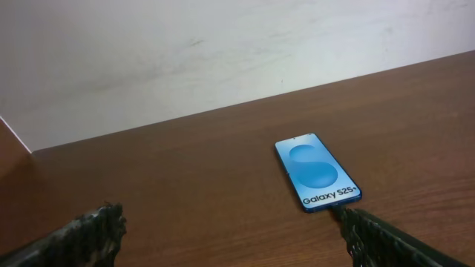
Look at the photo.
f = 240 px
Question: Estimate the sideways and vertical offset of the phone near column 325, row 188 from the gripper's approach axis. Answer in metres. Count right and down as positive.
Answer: [0.113, 0.127]

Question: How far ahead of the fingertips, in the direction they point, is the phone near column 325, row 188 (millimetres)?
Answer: 177

